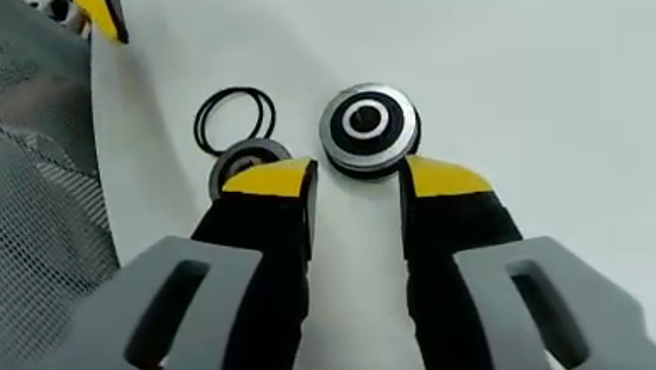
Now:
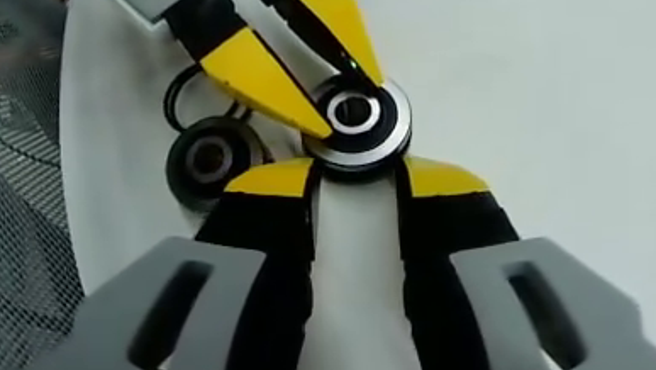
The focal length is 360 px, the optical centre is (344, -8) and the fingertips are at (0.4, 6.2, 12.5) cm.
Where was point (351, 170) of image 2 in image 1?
[359, 171]
